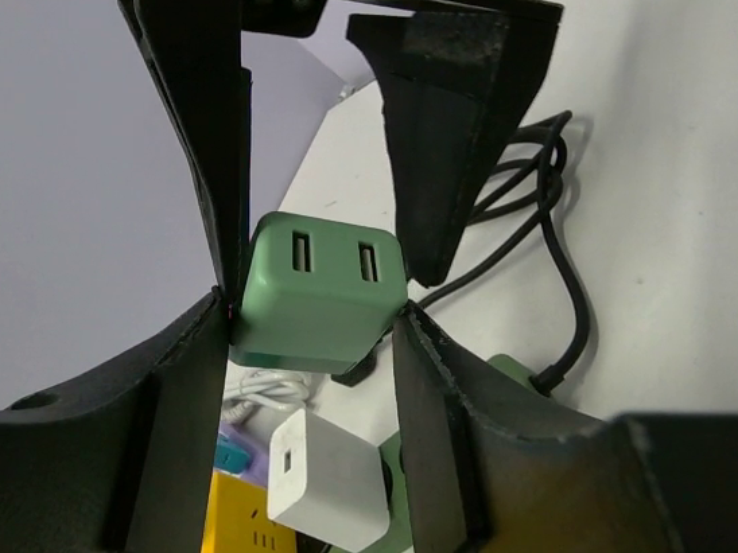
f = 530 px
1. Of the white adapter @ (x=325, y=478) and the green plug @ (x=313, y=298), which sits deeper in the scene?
the white adapter
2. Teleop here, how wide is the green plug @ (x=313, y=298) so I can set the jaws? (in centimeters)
I'd put it at 3.9 cm.
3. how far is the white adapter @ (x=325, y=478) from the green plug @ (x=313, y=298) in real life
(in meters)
0.164 m or so.
